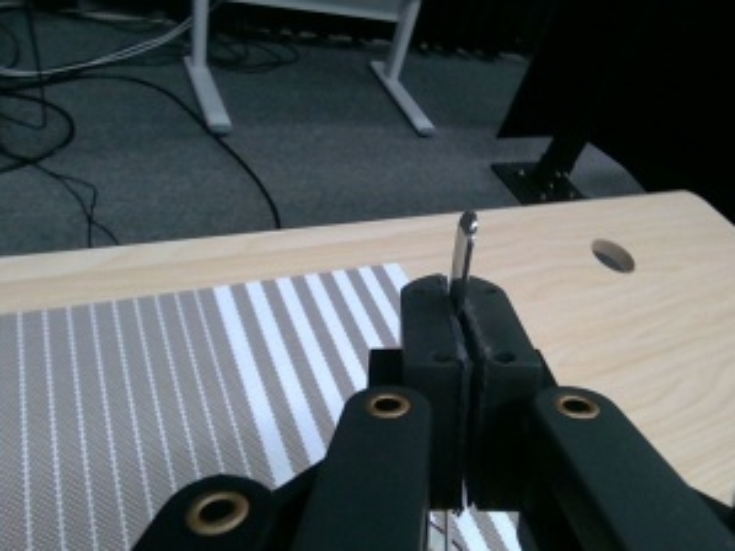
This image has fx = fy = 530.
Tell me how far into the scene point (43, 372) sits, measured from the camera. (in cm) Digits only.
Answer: 31.0
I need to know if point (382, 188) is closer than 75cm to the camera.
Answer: No
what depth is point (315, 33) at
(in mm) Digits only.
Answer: 2239
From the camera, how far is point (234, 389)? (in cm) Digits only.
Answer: 32.9
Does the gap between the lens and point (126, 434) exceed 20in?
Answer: No
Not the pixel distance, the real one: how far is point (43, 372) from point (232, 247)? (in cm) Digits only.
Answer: 15.1
